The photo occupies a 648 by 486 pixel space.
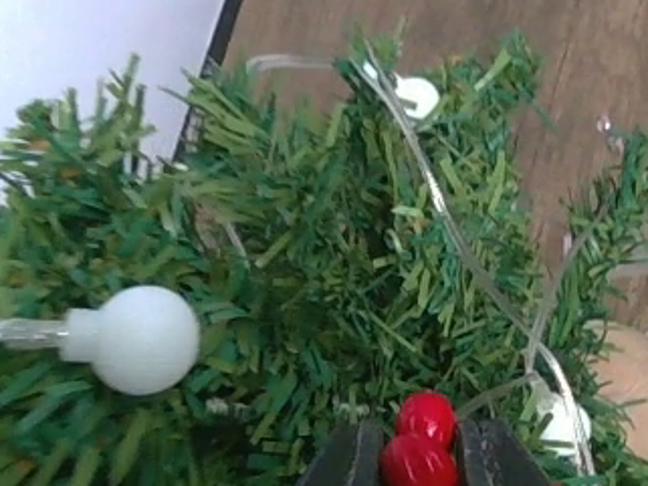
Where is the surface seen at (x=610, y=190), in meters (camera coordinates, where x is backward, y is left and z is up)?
(-0.266, -0.100, 0.018)

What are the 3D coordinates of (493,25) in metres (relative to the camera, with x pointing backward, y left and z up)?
(-0.507, -0.112, 0.145)

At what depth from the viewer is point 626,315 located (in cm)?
42.2

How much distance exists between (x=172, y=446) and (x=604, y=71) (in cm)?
39.5

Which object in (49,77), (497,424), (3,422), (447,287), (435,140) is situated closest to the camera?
(497,424)

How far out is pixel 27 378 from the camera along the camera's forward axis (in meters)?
0.117

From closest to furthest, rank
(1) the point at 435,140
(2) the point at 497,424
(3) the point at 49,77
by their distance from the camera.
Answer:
(2) the point at 497,424 < (1) the point at 435,140 < (3) the point at 49,77

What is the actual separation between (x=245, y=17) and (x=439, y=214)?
52.7cm

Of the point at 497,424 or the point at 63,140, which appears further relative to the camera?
the point at 63,140

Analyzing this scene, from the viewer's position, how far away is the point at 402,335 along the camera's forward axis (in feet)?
0.544

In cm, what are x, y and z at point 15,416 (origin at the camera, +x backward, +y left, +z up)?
(-11.7, 4.3, -2.4)

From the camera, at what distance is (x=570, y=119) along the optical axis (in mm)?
463

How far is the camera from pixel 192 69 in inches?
27.13

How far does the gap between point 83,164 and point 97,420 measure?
0.195 ft

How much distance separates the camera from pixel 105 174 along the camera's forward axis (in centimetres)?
15.9

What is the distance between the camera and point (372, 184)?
0.167 meters

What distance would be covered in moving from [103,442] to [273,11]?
553mm

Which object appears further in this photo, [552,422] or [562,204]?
[562,204]

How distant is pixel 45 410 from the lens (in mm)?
115

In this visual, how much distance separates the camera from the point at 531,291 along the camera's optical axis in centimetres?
24.2

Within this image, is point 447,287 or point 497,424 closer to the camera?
point 497,424
